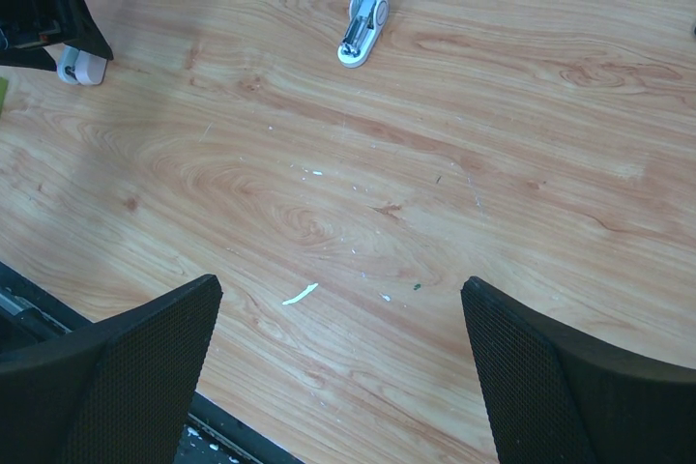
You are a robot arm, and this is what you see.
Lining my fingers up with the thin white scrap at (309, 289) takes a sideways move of 3 cm to the left.
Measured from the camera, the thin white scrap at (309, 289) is 34 cm away.
